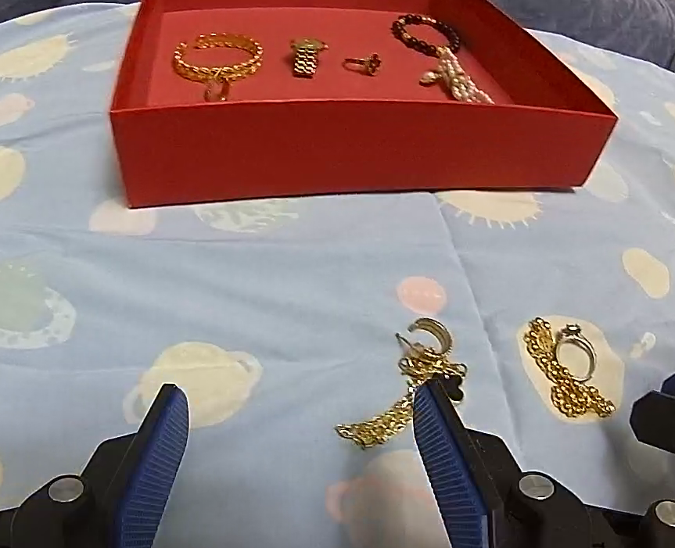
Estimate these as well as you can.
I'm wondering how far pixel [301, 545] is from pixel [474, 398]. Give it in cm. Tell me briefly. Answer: 7.7 centimetres
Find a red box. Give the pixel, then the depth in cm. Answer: [356, 148], 19.6 centimetres
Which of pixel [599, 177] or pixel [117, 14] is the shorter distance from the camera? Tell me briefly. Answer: Pixel [599, 177].
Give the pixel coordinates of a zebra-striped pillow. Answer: I don't see any zebra-striped pillow in this image.
